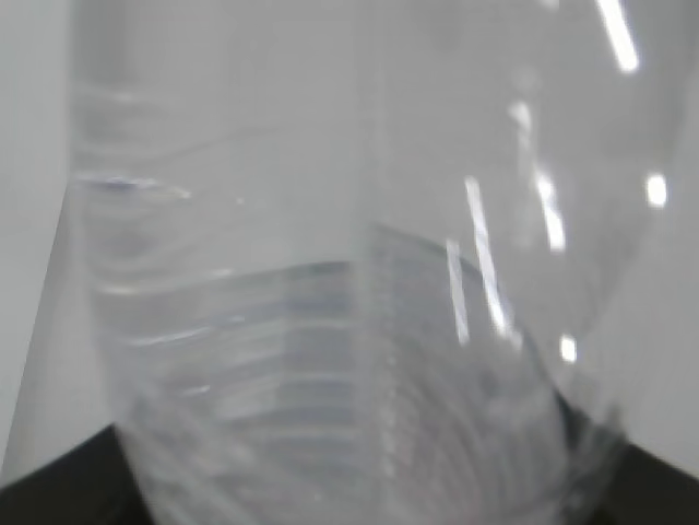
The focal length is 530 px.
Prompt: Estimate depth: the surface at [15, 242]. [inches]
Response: roughly 15.8 in

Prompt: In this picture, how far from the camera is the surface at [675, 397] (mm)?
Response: roughly 345 mm

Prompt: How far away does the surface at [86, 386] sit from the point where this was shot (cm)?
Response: roughly 39.0 cm

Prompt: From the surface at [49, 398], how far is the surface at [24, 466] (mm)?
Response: roughly 47 mm

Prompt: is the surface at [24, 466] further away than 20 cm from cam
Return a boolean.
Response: true

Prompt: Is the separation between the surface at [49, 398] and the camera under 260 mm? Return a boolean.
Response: false

